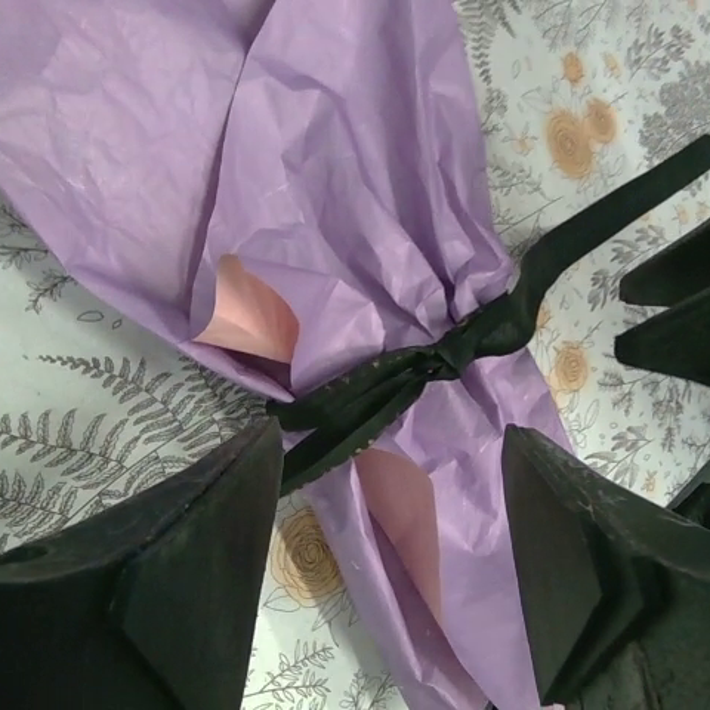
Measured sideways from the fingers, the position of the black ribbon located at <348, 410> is 0.016 metres left.
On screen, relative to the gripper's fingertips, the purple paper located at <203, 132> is higher.
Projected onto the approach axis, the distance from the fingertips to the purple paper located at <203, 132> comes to 0.128 metres.
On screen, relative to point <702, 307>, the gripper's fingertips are lower.
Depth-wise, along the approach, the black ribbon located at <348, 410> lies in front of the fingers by 0.045 metres.
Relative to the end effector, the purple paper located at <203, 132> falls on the left.
